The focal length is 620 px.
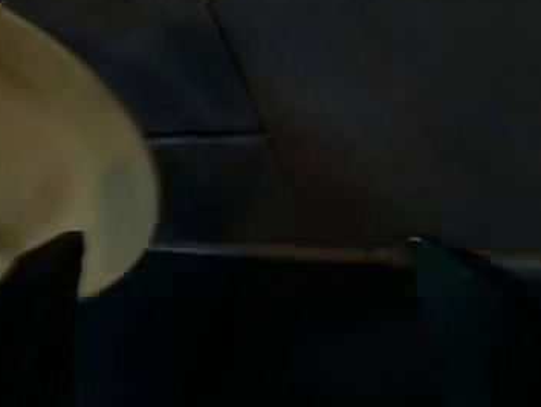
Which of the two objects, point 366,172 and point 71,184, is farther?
point 366,172

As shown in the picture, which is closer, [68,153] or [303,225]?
[68,153]

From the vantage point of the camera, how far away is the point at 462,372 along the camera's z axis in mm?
97

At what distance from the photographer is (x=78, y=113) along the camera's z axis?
17.8 centimetres

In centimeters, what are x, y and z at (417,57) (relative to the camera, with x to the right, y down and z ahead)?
(7.5, -7.6, 32.4)

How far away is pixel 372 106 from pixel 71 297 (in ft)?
0.973

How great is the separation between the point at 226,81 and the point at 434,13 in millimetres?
125

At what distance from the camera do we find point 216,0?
301 millimetres

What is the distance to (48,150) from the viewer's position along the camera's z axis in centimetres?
20.0

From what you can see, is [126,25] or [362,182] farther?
[362,182]

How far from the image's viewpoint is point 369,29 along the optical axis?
0.309 m

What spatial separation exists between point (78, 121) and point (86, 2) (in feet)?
0.510

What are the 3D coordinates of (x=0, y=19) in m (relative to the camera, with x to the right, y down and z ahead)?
(-0.067, -0.046, 0.144)

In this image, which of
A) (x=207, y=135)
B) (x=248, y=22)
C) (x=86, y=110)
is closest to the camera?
(x=86, y=110)

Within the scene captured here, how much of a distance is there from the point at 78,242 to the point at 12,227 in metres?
0.136

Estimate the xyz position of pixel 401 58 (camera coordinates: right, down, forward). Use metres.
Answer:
(0.067, -0.076, 0.326)

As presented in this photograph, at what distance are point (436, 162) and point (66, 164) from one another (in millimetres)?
273

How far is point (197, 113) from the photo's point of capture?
0.397 meters

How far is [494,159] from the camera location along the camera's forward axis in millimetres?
401

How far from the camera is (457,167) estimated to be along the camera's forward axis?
1.359ft

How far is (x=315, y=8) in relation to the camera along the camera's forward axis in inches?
11.75

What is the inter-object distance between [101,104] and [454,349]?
0.373ft

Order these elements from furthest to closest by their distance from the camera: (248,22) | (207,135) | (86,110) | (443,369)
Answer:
(207,135) > (248,22) > (86,110) > (443,369)
